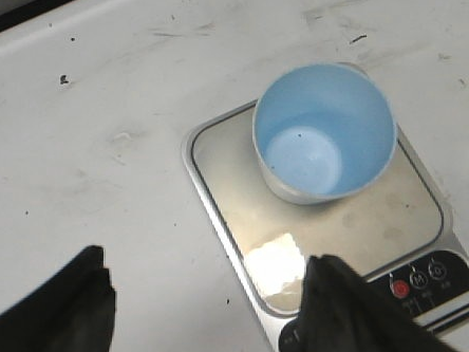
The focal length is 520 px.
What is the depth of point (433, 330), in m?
0.344
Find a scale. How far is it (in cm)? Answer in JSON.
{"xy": [390, 229], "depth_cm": 34.5}
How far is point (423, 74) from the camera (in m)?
0.411
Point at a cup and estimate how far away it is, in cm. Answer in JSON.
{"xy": [324, 126], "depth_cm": 34.6}
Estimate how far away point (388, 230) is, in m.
0.345
